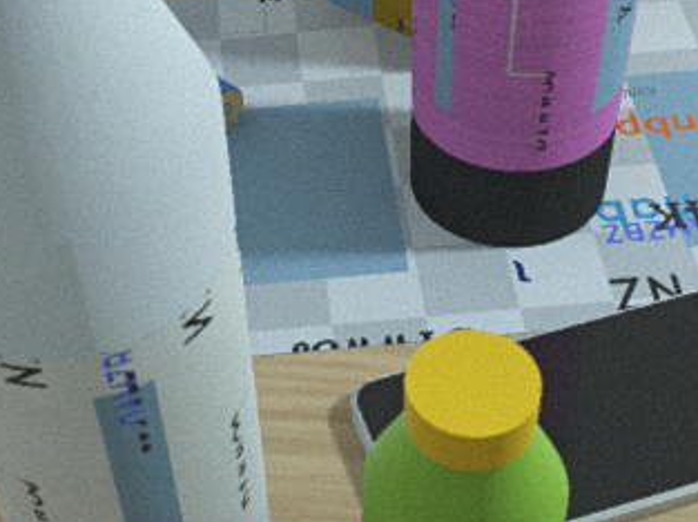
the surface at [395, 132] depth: 55.5cm
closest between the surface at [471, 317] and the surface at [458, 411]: the surface at [458, 411]
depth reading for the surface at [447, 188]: 50.1cm
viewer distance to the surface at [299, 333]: 48.4cm
